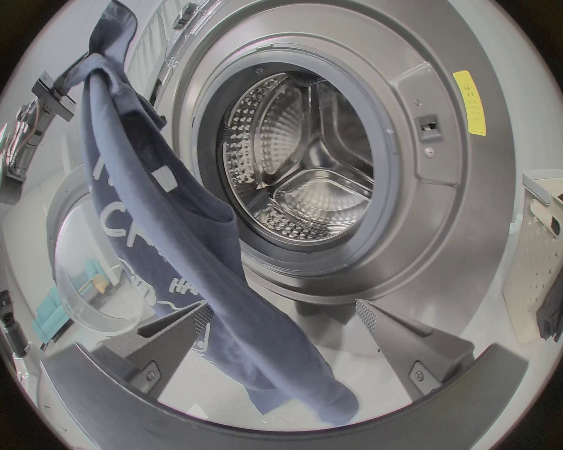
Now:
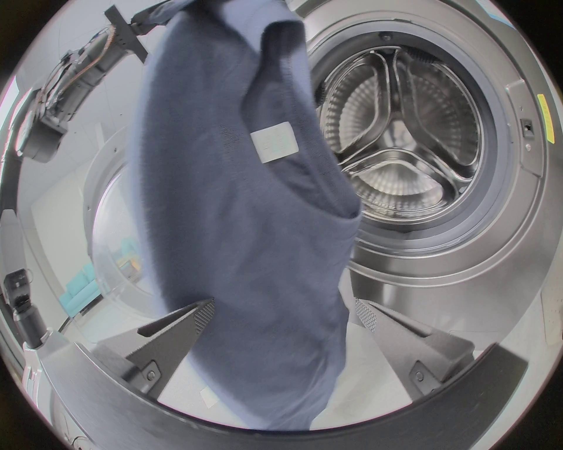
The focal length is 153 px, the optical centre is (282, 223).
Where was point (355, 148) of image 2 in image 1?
[285, 170]
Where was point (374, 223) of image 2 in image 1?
[284, 245]
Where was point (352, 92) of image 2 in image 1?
[279, 117]
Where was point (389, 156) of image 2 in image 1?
[313, 175]
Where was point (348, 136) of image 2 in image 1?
[279, 159]
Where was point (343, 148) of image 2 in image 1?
[275, 171]
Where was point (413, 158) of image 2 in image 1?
[335, 176]
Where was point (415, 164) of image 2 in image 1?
[339, 181]
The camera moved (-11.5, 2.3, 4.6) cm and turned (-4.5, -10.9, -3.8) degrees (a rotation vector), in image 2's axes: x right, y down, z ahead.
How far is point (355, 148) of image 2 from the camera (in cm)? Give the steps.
In image 1: (285, 170)
Lens distortion: too large to triangulate
Estimated depth ≈ 42.3 cm
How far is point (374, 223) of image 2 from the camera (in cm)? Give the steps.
In image 1: (284, 245)
Lens distortion: too large to triangulate
Estimated depth ≈ 26.6 cm
